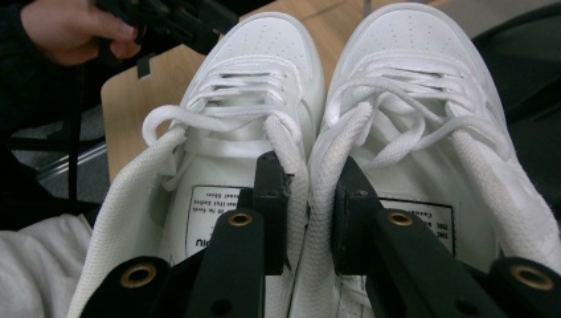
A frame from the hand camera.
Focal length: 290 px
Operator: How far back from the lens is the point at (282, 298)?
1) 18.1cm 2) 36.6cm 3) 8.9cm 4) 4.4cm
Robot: 3) 8.9cm
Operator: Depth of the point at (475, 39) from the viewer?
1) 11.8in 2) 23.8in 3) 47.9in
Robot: 1) 11.8in
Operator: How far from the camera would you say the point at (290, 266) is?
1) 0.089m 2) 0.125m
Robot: 1) 0.089m
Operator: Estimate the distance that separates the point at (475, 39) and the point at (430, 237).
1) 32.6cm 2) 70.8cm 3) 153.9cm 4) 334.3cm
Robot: 1) 32.6cm
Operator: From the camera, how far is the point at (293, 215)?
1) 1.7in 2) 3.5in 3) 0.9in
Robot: 2) 3.5in
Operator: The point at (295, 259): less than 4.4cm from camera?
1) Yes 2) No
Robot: 2) No
